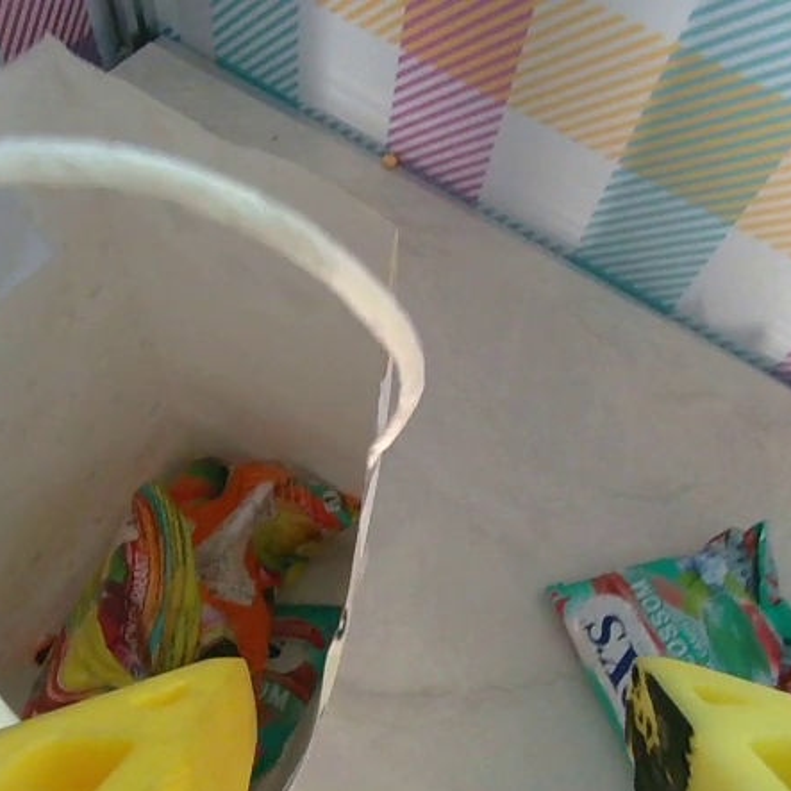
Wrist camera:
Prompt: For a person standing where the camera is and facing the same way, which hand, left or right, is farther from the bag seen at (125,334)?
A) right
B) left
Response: A)

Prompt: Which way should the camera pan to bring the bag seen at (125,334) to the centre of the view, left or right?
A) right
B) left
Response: B)

